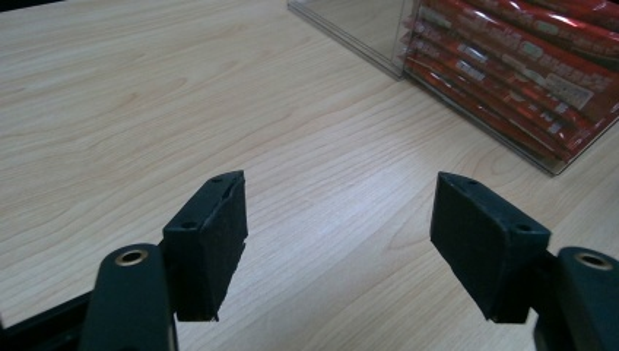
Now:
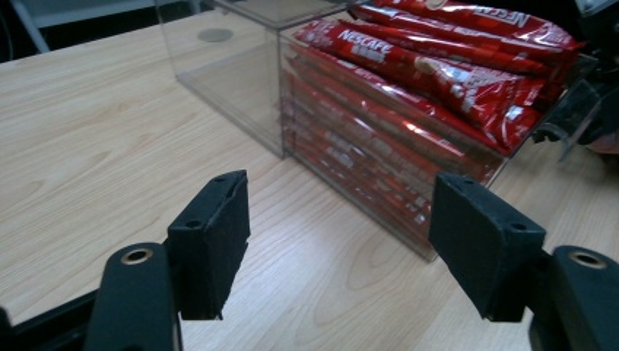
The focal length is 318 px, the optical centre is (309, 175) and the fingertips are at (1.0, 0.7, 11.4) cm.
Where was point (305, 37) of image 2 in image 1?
out of view
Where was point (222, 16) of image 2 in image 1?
out of view
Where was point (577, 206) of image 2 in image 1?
out of view
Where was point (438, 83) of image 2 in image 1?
out of view
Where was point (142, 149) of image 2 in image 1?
[264, 62]
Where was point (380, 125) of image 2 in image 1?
[533, 27]
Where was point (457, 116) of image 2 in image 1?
out of view
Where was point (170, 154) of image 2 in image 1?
[291, 67]
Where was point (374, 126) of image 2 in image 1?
[525, 30]
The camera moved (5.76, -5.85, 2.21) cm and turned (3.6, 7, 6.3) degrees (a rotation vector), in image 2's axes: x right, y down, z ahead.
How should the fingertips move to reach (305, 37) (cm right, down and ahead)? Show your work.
Same point in image 1: out of view, so can't triangulate
Depth by eye ≈ 21.1 cm
Right of the camera = (x - centre x) × depth / focal length = (305 - 309) × 21.1 / 318 = -0.3 cm
Down from the camera = (y - centre y) × depth / focal length = (37 - 175) × 21.1 / 318 = -9.2 cm
Offset = (right, down, depth) - fingertips = (-0.3, -9.2, 21.1) - (1.0, 0.7, 11.4) = (-1.3, -9.9, 9.7) cm
Between the fingers? no
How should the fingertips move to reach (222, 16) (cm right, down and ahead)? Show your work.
Same point in image 1: out of view, so can't triangulate
Depth by eye ≈ 22.9 cm
Right of the camera = (x - centre x) × depth / focal length = (222 - 309) × 22.9 / 318 = -6.3 cm
Down from the camera = (y - centre y) × depth / focal length = (16 - 175) × 22.9 / 318 = -11.4 cm
Offset = (right, down, depth) - fingertips = (-6.3, -11.4, 22.9) - (1.0, 0.7, 11.4) = (-7.3, -12.1, 11.5) cm
Between the fingers? no
